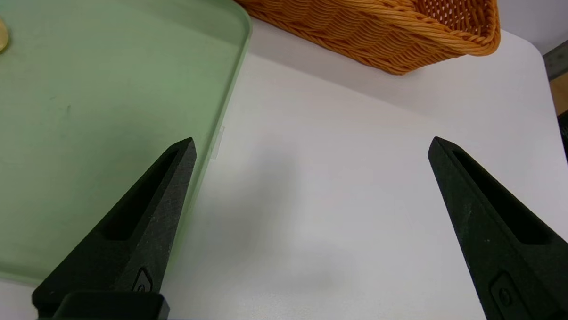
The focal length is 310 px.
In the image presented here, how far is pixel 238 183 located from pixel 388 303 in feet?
0.493

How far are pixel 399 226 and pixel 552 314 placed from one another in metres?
0.212

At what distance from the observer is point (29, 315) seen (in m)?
0.176

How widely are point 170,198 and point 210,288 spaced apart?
0.447 ft

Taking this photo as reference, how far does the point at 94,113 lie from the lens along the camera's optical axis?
228mm

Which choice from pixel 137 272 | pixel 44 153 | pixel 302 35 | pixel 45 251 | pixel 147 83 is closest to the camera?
pixel 137 272

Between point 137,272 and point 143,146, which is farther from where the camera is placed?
point 143,146

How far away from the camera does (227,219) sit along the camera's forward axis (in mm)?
228

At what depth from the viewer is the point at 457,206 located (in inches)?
3.87

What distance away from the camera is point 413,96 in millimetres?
332

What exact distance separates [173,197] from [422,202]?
0.249 meters

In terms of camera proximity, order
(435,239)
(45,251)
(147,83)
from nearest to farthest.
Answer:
(45,251) < (147,83) < (435,239)

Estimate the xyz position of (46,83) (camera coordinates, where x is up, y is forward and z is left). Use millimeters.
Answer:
(57, 227, 177)

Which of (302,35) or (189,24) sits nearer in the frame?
(189,24)

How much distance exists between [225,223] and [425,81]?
27.5 centimetres

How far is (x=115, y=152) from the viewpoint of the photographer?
0.222 m

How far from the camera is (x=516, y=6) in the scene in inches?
16.09

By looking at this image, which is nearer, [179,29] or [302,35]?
[179,29]

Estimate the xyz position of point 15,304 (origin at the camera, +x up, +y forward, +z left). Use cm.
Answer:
(-8.3, 17.6, 15.6)

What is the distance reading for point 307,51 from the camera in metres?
0.314

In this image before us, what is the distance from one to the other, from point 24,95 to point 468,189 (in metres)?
0.280

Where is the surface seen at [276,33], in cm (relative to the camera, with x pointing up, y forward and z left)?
(12.9, 31.2, 0.8)

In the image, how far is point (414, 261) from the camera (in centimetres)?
25.7
